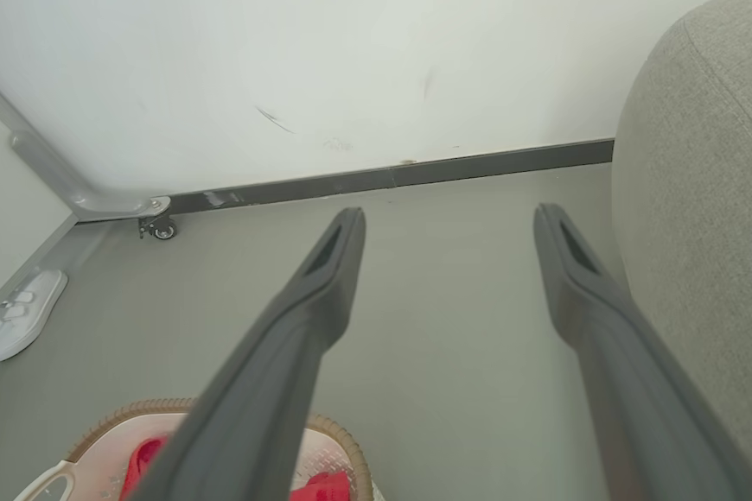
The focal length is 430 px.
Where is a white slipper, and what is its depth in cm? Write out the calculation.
Position in the image: (16, 320)
Endpoints: (7, 300), (40, 332)
Size in pixels = √((40 − 7)² + (332 − 300)²) = 46 px
Real size ≈ 7.3 cm
Distance = focal length × real size / size in pixels = 430 × 7.3 / 46 = 68.2 cm
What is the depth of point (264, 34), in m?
0.58
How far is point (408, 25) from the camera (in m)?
0.55
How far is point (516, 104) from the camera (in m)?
0.62
